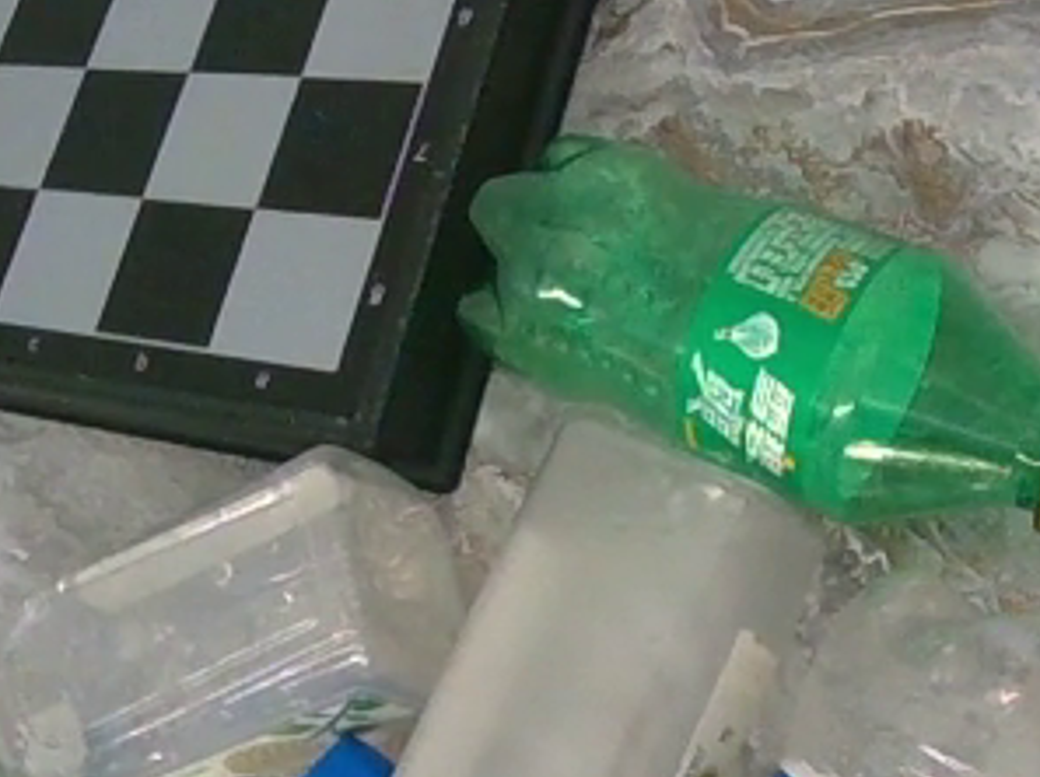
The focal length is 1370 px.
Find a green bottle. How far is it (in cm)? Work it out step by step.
Position in the image: (793, 365)
Endpoints: (769, 485), (860, 228)
Size in pixels = √((860 - 769)² + (485 - 228)²) = 273 px
Physical size ≈ 5.6 cm
Depth = focal length × physical size / size in pixels = 1370 × 5.6 / 273 = 28.1 cm
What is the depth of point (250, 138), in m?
0.370
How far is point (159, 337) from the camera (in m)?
0.358
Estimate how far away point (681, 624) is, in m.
0.269
